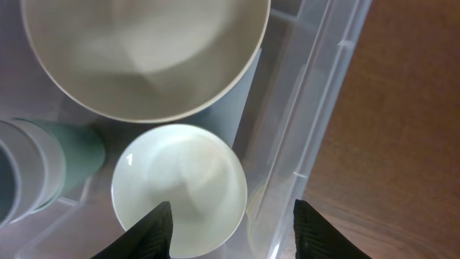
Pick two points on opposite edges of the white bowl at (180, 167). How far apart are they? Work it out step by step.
Physical size ~ 12.3 cm
Opposite edges: (122, 154), (238, 222)
Apparent size = sqrt((238 - 122)**2 + (222 - 154)**2) = 134 px
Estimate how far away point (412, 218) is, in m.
0.280
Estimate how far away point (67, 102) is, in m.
0.271
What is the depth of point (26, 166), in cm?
15.0
